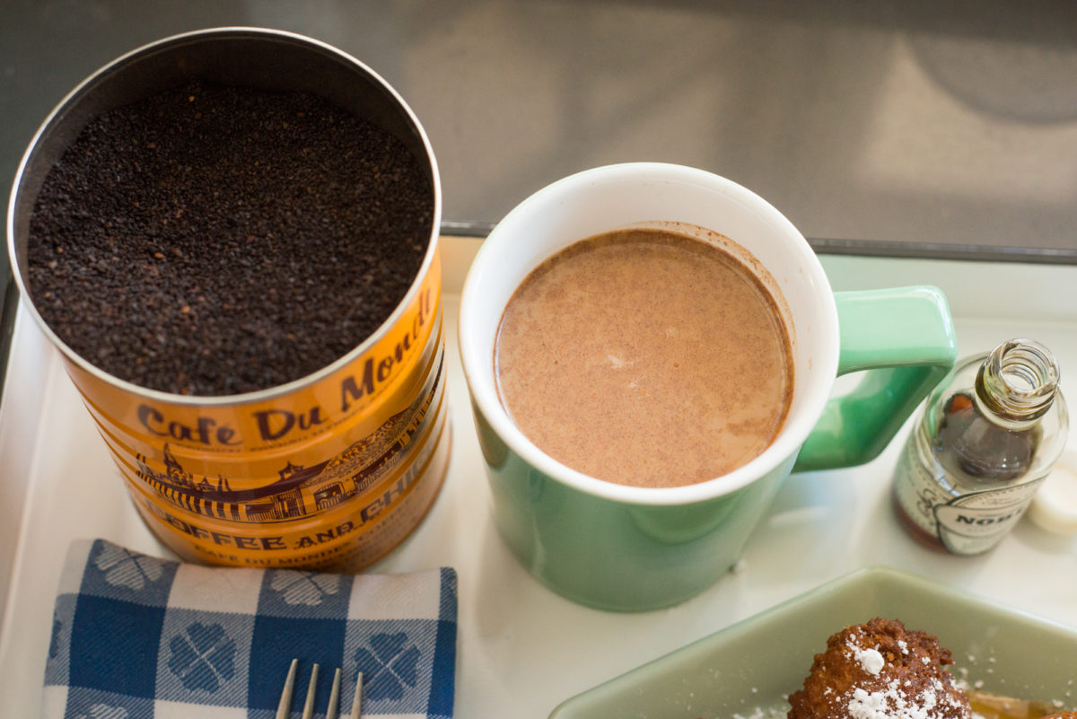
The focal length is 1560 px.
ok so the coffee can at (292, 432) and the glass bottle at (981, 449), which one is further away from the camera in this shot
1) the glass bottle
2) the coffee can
1) the glass bottle
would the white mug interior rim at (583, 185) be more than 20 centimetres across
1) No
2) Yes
1) No
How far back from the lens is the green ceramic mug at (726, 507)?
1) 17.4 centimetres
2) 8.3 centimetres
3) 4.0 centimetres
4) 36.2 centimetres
4) 36.2 centimetres
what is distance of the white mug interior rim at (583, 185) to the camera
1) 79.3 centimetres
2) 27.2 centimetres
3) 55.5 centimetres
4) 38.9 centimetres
4) 38.9 centimetres
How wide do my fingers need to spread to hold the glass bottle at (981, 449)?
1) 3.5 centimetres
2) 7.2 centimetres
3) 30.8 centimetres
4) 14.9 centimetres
1) 3.5 centimetres
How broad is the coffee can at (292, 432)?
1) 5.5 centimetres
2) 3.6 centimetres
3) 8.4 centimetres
3) 8.4 centimetres
